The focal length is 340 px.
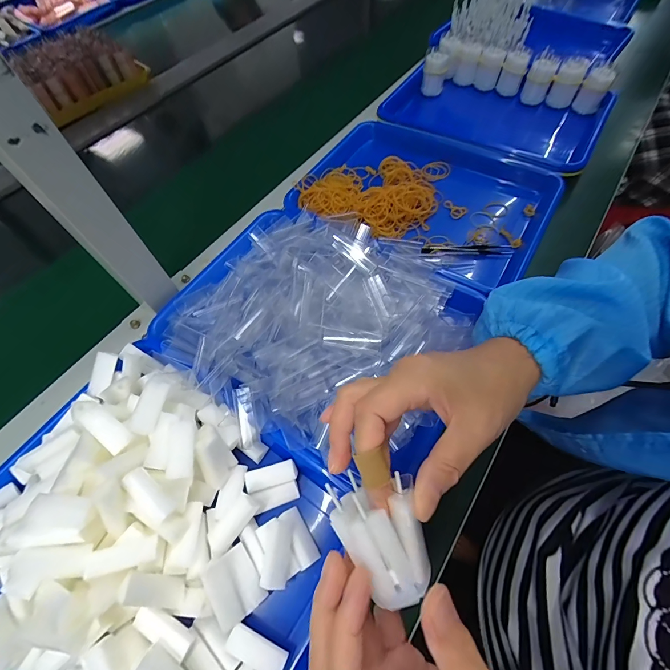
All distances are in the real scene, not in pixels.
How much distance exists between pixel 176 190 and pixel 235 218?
0.350 metres

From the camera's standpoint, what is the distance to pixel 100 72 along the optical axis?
27.11 inches

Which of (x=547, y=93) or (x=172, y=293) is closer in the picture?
(x=172, y=293)

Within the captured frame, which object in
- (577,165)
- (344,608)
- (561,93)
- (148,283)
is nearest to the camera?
(344,608)

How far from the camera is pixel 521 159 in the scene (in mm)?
495

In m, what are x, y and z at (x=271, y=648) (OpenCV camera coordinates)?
(-0.048, 0.235, 0.255)

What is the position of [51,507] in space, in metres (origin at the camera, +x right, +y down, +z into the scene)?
(-0.211, 0.128, 0.252)

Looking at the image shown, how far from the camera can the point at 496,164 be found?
0.508 m

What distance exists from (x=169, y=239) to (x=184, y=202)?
21.6 cm

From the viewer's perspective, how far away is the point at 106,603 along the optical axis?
23.8cm

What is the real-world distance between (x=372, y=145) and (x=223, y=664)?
65.6 centimetres

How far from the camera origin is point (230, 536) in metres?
0.291

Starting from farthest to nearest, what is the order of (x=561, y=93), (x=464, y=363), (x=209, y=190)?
(x=209, y=190) → (x=561, y=93) → (x=464, y=363)

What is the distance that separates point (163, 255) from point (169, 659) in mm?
1899

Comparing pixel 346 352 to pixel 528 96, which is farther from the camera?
pixel 528 96

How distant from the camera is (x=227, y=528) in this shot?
29.3 cm

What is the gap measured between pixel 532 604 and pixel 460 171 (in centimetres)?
54.1

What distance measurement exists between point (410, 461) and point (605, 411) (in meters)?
0.254

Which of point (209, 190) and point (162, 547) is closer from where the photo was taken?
point (162, 547)

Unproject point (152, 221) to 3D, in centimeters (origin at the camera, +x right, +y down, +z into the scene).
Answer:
(-99.3, -61.5, 184.4)

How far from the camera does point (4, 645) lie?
0.759ft

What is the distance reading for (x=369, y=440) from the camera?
0.618 ft

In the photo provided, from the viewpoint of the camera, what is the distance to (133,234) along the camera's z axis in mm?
341
